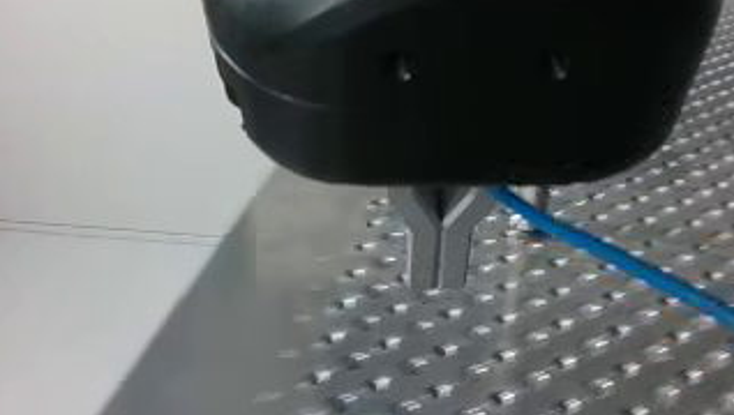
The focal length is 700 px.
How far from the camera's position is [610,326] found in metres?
0.249

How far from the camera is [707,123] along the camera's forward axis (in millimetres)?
406

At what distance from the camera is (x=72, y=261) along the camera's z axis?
1.504 meters

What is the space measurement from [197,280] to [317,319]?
5.6cm

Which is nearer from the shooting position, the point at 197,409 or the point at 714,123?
the point at 197,409

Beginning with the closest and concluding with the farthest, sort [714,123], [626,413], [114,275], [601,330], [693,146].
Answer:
[626,413] < [601,330] < [693,146] < [714,123] < [114,275]

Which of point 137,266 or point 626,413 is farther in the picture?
point 137,266

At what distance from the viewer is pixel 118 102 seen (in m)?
1.414

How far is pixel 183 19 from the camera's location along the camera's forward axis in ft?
4.268

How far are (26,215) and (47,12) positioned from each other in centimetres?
49.0

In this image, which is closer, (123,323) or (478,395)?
(478,395)

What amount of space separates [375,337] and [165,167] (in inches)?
51.24

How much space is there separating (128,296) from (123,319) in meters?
0.072

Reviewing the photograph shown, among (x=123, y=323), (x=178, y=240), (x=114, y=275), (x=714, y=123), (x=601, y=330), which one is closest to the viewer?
(x=601, y=330)

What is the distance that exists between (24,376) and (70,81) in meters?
0.572

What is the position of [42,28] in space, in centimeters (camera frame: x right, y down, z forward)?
(-61.2, -33.7, 136.2)

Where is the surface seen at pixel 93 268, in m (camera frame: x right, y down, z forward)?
(-0.571, 0.128, 1.480)

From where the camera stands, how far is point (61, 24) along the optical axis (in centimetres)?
134.9

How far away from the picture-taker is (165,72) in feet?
4.470

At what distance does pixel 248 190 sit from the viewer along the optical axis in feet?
4.803

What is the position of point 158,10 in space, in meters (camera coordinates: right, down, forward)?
(-0.378, -0.357, 1.300)

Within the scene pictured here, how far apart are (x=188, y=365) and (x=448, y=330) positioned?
9.1 cm

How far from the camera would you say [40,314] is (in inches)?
53.26
